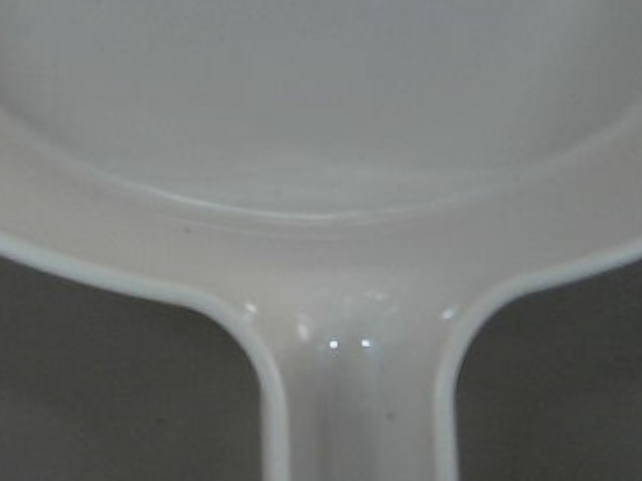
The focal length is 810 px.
**Question:** What is the distance between the camera and the spot at (333, 133)?
A) 19.1 cm
B) 38.0 cm
**Answer:** A

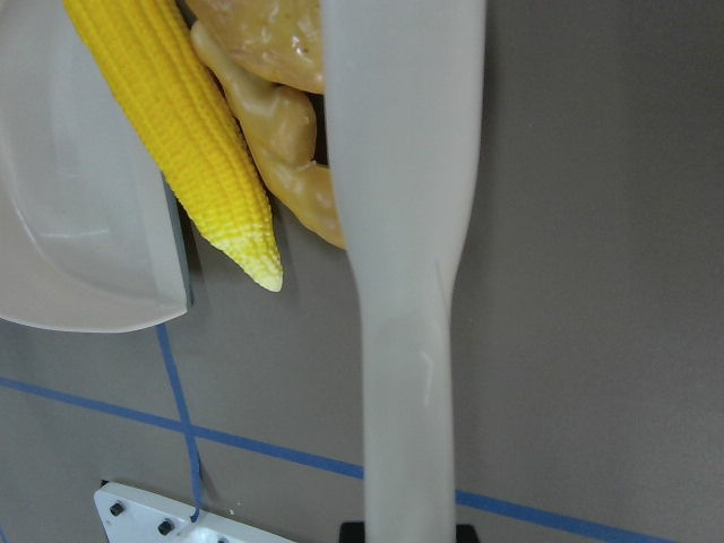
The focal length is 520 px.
**Question:** What is the distance between the camera and the spot at (563, 155)?
A) 33.8 cm
B) 21.5 cm
**Answer:** B

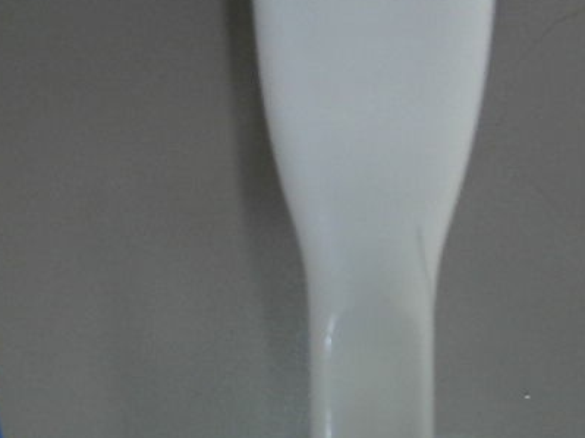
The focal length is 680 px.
**Question:** What is the distance between the camera and the spot at (266, 378)?
A) 24.2 cm
B) 42.9 cm
**Answer:** A

